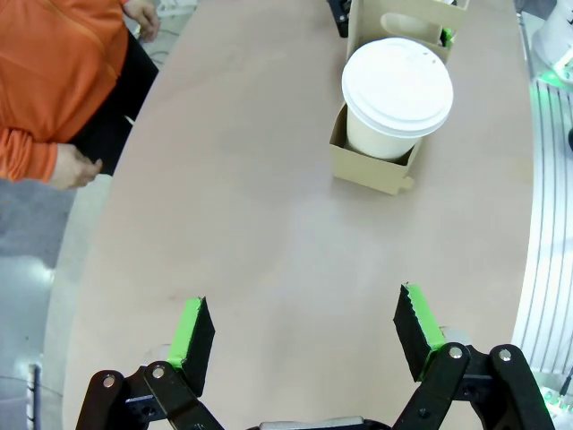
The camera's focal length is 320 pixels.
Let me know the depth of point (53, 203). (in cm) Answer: 157.0 cm.
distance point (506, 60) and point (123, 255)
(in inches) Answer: 26.4 in.
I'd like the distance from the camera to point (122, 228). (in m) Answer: 0.446 m.
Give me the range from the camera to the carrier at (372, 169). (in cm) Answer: 33.2 cm.
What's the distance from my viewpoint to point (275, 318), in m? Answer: 0.376 m.
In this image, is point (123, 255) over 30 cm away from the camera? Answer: Yes.
